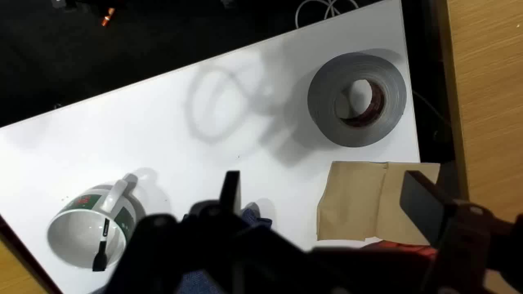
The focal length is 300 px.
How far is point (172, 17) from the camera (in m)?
1.207
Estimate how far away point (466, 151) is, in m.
0.541
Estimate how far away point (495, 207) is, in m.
0.597
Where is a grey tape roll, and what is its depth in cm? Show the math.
Position in the image: (356, 134)
Endpoints: (319, 129), (395, 66)
Size in the image = sqrt((395 - 319)^2 + (129 - 66)^2) = 99 px
Actual size: about 14.9 cm
Distance from the camera = focal length * actual size / size in the image = 300 * 14.9 / 99 = 45.2 cm
